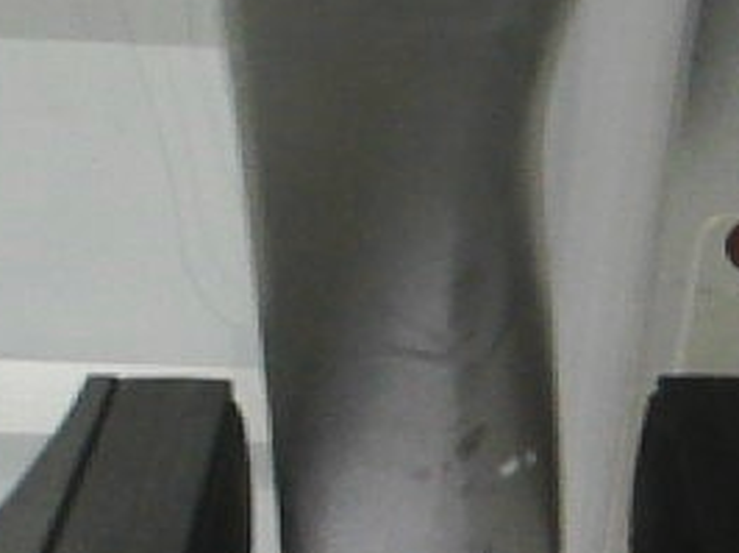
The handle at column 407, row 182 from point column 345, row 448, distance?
Approximately 0.02 metres

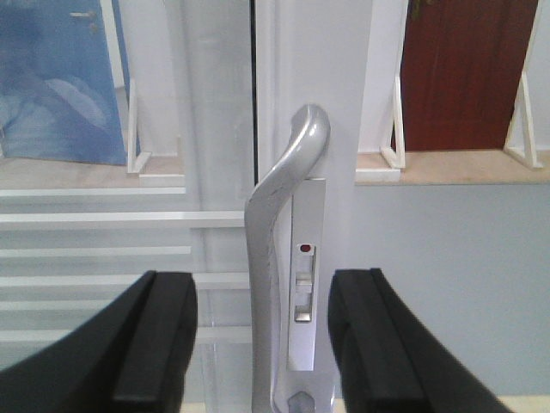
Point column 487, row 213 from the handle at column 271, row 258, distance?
Approximately 2.38 metres

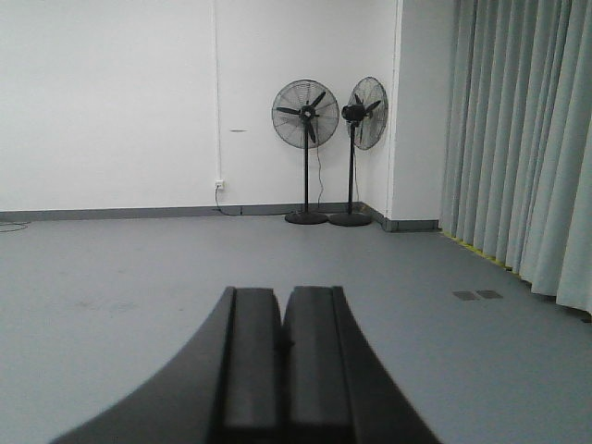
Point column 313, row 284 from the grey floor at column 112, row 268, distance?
Approximately 1.32 metres

